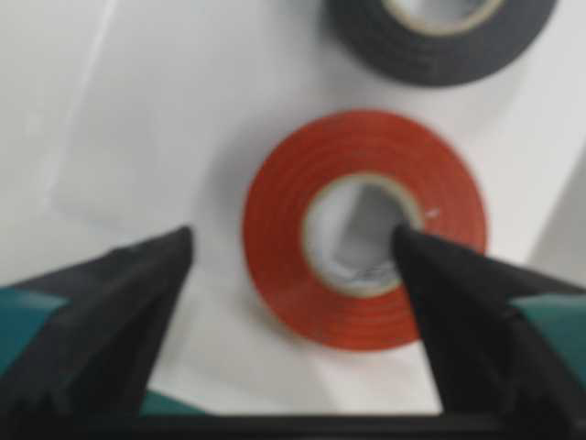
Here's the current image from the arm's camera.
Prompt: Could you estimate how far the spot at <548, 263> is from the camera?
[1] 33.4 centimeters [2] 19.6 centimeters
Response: 2

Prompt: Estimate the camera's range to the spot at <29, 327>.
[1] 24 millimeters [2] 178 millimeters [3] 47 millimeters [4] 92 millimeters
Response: 4

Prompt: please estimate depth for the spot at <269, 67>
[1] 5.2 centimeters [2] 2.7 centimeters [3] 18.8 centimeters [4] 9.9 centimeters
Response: 3

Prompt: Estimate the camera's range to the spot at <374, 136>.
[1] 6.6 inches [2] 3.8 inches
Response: 1

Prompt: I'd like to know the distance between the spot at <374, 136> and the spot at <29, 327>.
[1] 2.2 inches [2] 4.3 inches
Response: 2

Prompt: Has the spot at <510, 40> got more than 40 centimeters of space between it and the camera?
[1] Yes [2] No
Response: 2

